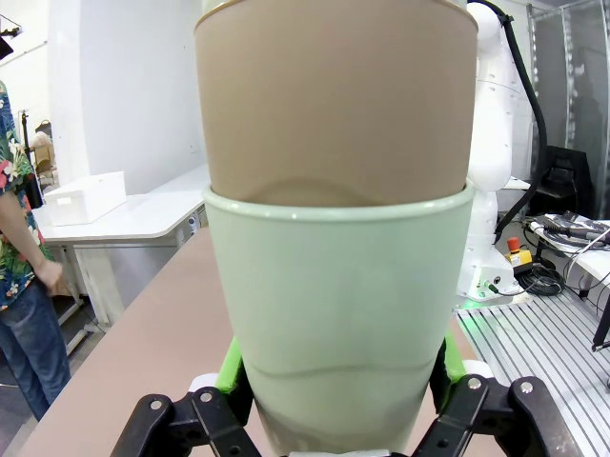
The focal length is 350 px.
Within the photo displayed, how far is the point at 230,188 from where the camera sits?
0.258ft

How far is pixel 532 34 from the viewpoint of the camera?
292.7 centimetres

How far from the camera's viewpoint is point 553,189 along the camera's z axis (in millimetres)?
2286

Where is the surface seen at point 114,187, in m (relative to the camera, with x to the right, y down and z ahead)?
(-0.866, -0.216, 1.388)

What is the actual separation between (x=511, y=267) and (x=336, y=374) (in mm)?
933

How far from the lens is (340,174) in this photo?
0.223ft

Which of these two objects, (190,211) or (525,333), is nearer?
(525,333)

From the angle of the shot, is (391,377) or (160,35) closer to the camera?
(391,377)

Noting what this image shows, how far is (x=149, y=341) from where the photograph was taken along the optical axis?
0.509m

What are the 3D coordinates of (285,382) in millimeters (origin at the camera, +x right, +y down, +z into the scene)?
(-6, 42, 93)

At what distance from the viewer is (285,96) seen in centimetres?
6.4

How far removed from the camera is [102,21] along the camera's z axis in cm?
156.0

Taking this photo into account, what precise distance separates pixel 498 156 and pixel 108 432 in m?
0.847

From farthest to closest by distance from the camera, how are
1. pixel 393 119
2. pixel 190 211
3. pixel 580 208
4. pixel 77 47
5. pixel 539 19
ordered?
1. pixel 539 19
2. pixel 580 208
3. pixel 77 47
4. pixel 190 211
5. pixel 393 119

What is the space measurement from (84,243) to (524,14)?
4.644 m

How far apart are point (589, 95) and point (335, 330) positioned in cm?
364.8

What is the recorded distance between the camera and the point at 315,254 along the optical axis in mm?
73

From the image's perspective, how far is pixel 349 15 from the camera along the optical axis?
2.20 inches

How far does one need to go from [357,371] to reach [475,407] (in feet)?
0.118

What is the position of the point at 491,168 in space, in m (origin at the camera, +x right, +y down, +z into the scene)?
(0.399, -0.142, 0.665)

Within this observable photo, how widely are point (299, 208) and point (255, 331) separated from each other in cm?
3.8

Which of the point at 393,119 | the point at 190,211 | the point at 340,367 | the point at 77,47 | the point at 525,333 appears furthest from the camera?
the point at 77,47

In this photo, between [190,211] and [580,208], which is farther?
[580,208]
